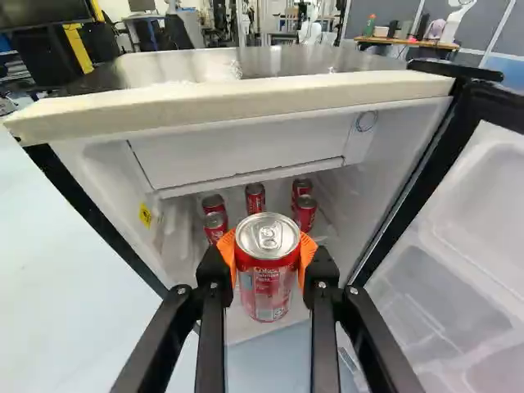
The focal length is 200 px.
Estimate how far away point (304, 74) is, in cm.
22.6
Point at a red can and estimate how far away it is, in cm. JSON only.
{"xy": [306, 204], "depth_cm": 49.9}
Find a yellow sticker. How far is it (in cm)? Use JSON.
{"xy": [144, 214], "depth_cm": 28.3}
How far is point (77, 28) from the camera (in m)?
2.94
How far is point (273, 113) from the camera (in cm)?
19.2
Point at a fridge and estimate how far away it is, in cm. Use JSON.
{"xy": [408, 153], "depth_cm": 30.0}
